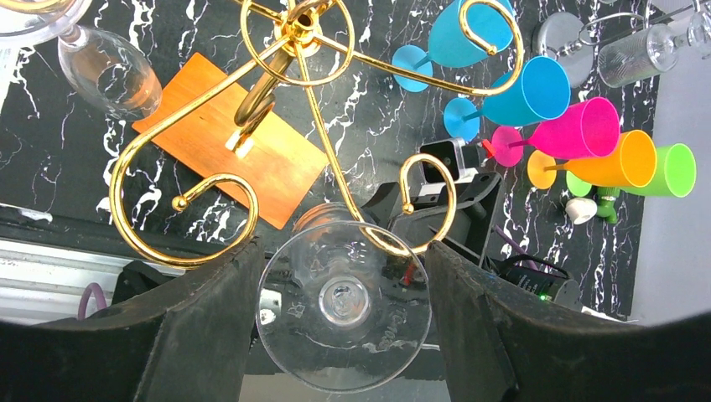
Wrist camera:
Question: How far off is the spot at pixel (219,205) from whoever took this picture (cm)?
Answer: Around 46.2 cm.

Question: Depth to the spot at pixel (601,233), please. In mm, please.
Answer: Around 739 mm.

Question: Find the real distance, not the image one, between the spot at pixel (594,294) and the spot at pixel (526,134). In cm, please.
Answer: Around 36.2 cm.

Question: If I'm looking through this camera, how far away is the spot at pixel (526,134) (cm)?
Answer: Around 66.3 cm.

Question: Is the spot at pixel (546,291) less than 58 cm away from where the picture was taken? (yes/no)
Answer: Yes.

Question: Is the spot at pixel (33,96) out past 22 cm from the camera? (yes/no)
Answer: Yes.

